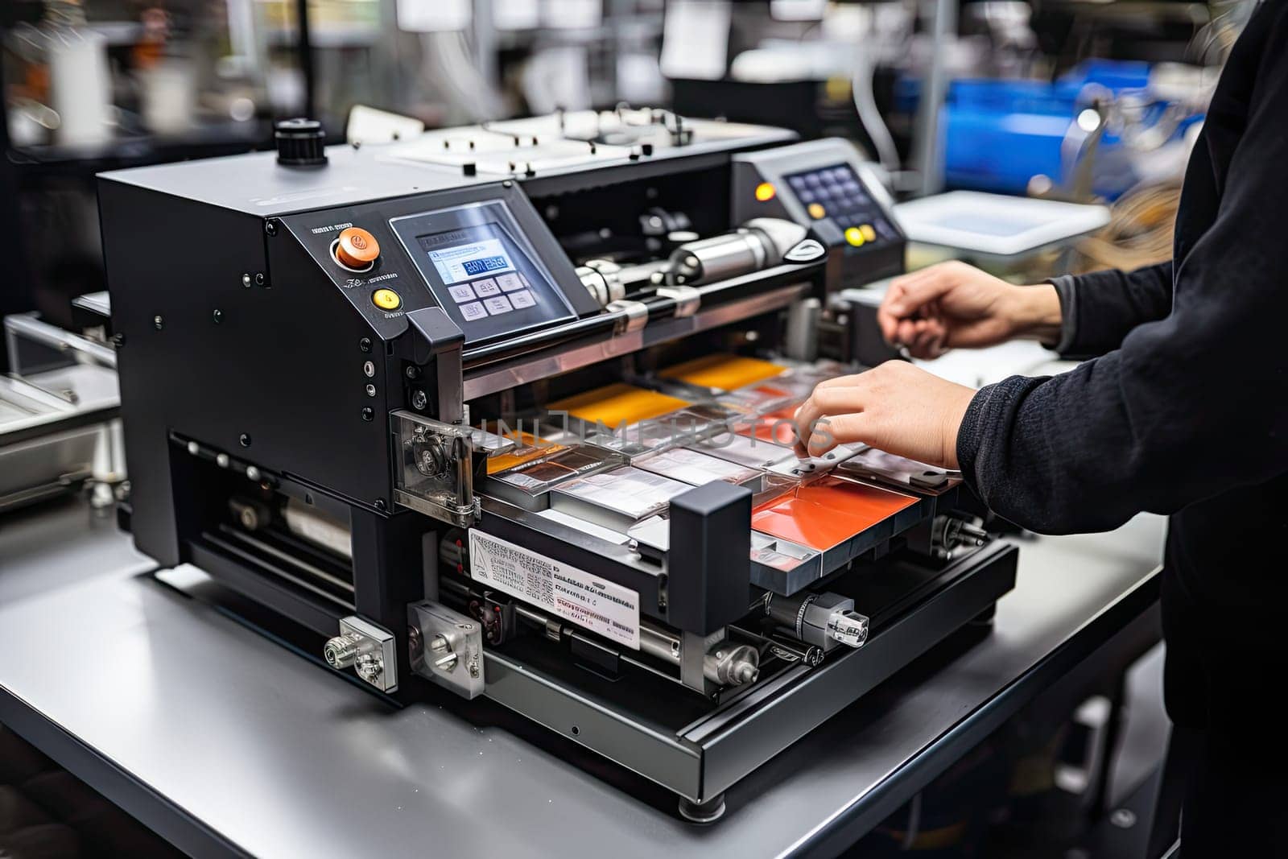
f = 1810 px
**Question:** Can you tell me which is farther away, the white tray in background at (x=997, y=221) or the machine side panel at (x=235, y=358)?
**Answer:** I think the white tray in background.

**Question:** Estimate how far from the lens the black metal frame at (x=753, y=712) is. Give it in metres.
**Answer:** It's roughly 1.139 metres from the lens.

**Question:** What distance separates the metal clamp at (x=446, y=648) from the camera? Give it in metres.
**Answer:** About 1.210 metres from the camera.

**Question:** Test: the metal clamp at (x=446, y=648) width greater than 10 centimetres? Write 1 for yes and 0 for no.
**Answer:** 0

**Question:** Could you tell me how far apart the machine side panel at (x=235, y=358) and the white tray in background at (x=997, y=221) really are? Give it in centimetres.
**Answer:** Around 97.1 centimetres, point to point.

